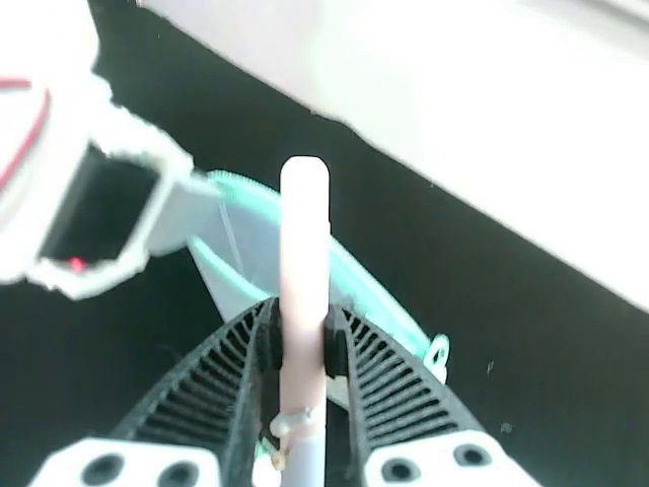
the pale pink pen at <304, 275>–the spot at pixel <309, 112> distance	51.8 centimetres
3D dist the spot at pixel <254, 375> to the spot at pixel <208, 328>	31.2 centimetres
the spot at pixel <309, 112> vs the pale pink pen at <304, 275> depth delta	48.7 centimetres
